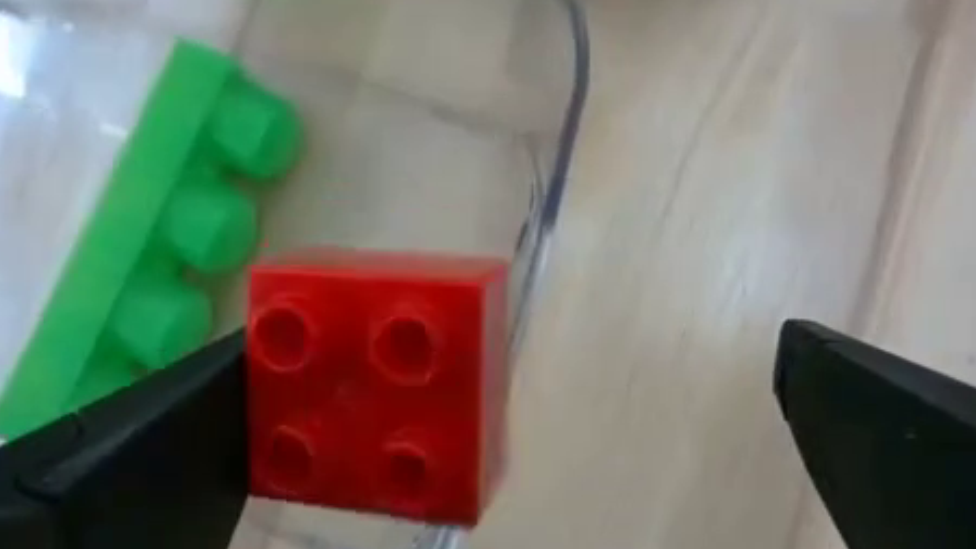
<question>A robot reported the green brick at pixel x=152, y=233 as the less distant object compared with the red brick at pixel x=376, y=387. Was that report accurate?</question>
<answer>no</answer>
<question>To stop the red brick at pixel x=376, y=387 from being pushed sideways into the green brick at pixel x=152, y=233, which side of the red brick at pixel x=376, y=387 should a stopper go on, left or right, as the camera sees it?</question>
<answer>left</answer>
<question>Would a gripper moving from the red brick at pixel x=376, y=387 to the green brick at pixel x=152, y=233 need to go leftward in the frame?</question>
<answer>yes</answer>
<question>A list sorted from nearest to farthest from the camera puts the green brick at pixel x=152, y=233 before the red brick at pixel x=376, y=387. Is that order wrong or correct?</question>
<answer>wrong</answer>
